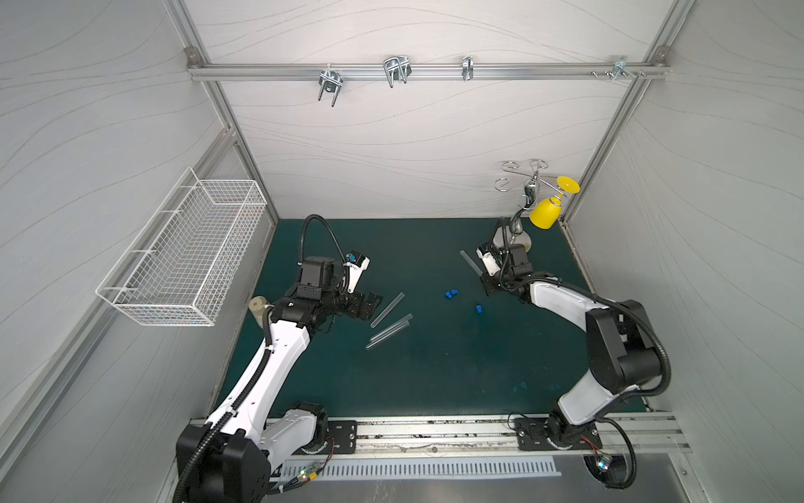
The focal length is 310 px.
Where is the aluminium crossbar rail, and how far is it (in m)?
(583, 71), 0.830 m
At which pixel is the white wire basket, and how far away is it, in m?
(192, 248), 0.727 m
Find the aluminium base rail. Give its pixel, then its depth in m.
(666, 451), 0.737 m
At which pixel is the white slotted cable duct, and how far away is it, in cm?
(327, 469), 70.9 cm
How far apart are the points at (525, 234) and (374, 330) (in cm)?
66.7
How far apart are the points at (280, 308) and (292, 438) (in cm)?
23.6
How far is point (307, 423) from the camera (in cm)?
61.4
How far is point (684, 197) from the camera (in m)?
0.758
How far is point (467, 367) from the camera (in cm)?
86.9
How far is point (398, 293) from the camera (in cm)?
100.0
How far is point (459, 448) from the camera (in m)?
0.742
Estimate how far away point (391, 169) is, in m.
1.102
